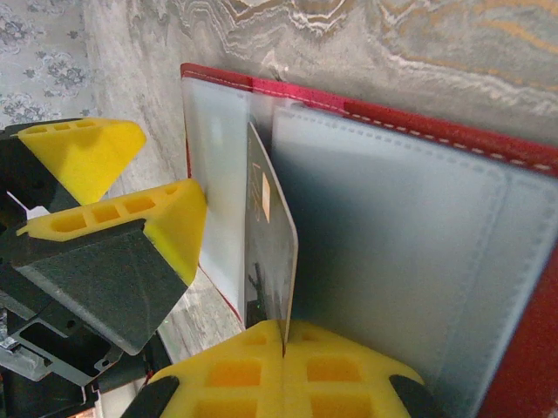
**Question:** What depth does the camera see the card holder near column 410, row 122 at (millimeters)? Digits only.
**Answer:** 65

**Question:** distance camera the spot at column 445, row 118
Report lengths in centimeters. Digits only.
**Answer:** 6.1

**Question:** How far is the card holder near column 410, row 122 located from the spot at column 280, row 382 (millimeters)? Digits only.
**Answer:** 54

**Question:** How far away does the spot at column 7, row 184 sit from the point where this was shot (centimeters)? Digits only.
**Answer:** 18.3

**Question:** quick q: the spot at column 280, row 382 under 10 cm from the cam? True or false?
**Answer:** True.

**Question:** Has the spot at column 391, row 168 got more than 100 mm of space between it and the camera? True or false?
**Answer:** False.

